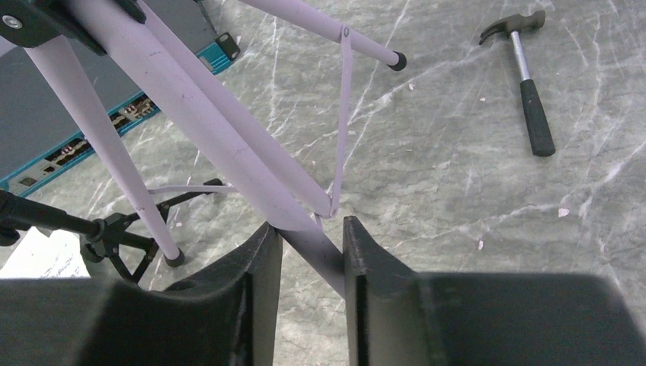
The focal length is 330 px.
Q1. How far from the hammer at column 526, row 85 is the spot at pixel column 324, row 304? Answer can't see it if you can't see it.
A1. The distance from the spot at pixel column 324, row 304 to the hammer at column 526, row 85 is 0.291 m.

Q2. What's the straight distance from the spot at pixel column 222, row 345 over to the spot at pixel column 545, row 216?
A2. distance from the spot at pixel column 222, row 345 to the spot at pixel column 545, row 216 is roughly 0.305 m

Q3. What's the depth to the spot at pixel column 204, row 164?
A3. The spot at pixel column 204, row 164 is at a depth of 0.417 m.

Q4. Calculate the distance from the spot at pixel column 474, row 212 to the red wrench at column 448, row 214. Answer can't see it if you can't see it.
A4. can't see it

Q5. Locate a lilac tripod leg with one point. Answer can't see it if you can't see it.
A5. column 229, row 146

